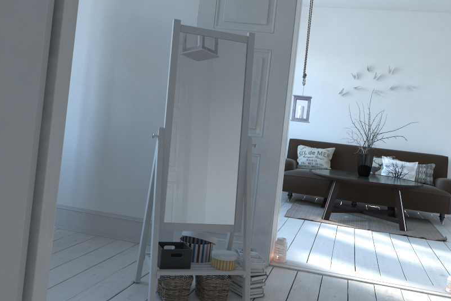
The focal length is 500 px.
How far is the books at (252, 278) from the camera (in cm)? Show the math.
Endpoints: (233, 279), (266, 277)
Physical size: about 19.2 cm
Size in pixels = sqrt((266 - 233)^2 + (279 - 277)^2) = 33 px
Depth = focal length * physical size / size in pixels = 500 * 19.2 / 33 = 290.9 cm
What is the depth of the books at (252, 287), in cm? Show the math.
Endpoints: (230, 285), (262, 288)
Physical size: about 18.5 cm
Size in pixels = sqrt((262 - 230)^2 + (288 - 285)^2) = 32 px
Depth = focal length * physical size / size in pixels = 500 * 18.5 / 32 = 289.1 cm
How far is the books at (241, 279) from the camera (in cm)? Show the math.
Endpoints: (232, 279), (266, 278)
Physical size: about 19.8 cm
Size in pixels = sqrt((266 - 232)^2 + (279 - 278)^2) = 34 px
Depth = focal length * physical size / size in pixels = 500 * 19.8 / 34 = 291.2 cm
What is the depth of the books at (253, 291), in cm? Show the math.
Endpoints: (230, 288), (264, 293)
Physical size: about 19.9 cm
Size in pixels = sqrt((264 - 230)^2 + (293 - 288)^2) = 34 px
Depth = focal length * physical size / size in pixels = 500 * 19.9 / 34 = 292.6 cm
